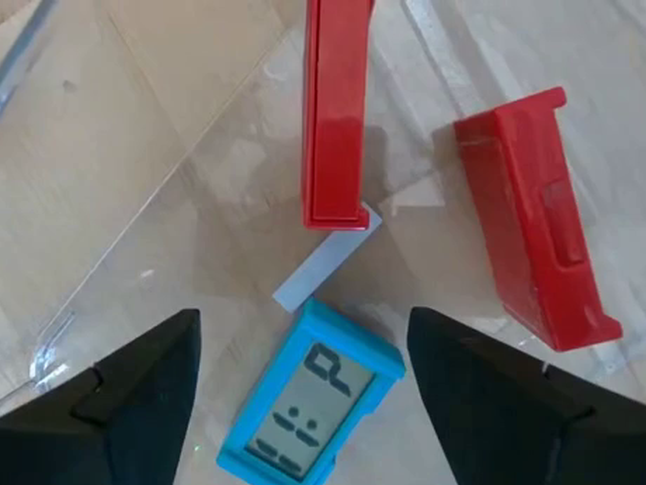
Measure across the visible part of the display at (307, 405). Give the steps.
True size ≈ 3.2 cm
Opposite edges: (260, 378), (351, 431)
Apparent size = √((351 − 260)² + (431 − 378)²) = 105 px
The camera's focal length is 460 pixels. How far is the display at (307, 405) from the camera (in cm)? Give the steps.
Depth = focal length × true size ÷ apparent size = 460 × 3.2 ÷ 105 = 14.0 cm
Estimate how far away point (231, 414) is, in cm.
16.6
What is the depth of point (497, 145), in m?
0.108
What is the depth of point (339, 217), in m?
0.111
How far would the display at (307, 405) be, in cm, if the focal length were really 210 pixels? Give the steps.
Depth = focal length × true size ÷ apparent size = 210 × 3.2 ÷ 105 = 6.4 cm
